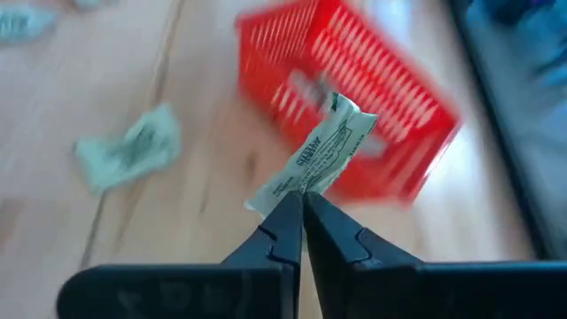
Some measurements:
**Question:** Checking: how far is the point at 55,229 from the packet at pixel 322,159? Roughly is fine.
**Answer:** 14 cm

**Question:** Out of the point at 341,273 and the packet at pixel 322,159, which one is the farther away?
**Answer:** The packet at pixel 322,159

**Question:** What's the extra depth of the point at 497,26 beyond the point at 394,211? Roughly is fine.
**Answer:** 230 cm

**Question:** Which is the closer of the two, the point at 385,251 or the point at 292,98?
**Answer:** The point at 385,251

**Question:** What's the 3D distance the point at 292,98 to the point at 497,26? Roughly is fine.
**Answer:** 324 cm

